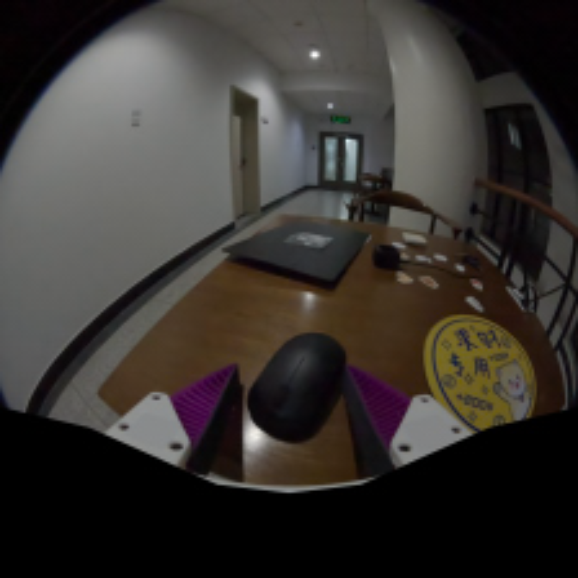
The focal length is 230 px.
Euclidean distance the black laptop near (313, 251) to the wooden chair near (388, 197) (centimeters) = 106
